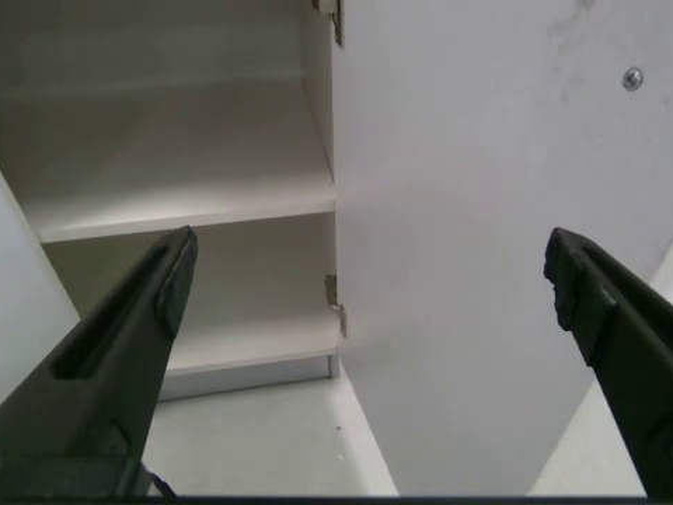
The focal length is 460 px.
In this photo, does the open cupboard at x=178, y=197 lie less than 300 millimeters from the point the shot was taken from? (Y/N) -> N
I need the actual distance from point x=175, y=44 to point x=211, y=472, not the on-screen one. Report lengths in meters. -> 0.717 meters
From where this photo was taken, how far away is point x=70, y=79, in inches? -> 32.2 inches
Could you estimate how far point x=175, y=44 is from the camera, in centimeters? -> 80.6 centimeters
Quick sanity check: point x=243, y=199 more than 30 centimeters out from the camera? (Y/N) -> Y
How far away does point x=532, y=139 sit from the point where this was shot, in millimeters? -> 211 millimeters
